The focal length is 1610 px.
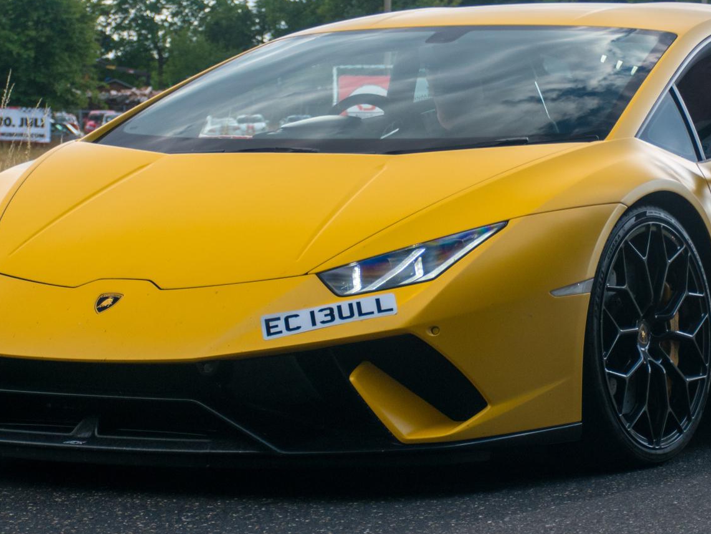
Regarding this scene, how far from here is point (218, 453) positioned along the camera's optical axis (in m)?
3.85

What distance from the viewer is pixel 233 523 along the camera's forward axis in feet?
12.5

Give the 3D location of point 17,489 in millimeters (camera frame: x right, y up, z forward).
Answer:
(-874, -576, 4262)

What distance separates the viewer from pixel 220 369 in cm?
377

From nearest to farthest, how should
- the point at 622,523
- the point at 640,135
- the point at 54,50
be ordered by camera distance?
the point at 622,523
the point at 640,135
the point at 54,50

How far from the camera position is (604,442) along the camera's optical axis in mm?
4151

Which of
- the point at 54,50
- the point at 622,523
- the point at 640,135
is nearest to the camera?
the point at 622,523

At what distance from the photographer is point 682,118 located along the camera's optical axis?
15.4 ft

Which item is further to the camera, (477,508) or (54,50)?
(54,50)

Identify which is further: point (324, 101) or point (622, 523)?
point (324, 101)

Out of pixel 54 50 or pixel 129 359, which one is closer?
pixel 129 359

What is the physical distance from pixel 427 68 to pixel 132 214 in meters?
1.09

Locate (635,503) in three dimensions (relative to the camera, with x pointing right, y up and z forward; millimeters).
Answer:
(689, -581, 3932)

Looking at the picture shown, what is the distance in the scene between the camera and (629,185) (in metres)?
4.20

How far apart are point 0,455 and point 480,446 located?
1.20 metres

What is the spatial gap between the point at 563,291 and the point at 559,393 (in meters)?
0.26

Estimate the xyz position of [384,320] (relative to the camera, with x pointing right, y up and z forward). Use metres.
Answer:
(0.07, -0.13, 3.75)

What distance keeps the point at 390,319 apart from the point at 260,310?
0.30 meters

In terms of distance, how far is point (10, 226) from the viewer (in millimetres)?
4359

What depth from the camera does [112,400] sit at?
12.7 feet

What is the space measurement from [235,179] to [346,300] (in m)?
0.69

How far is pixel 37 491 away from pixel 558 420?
1.35 metres

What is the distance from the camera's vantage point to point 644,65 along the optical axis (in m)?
4.71
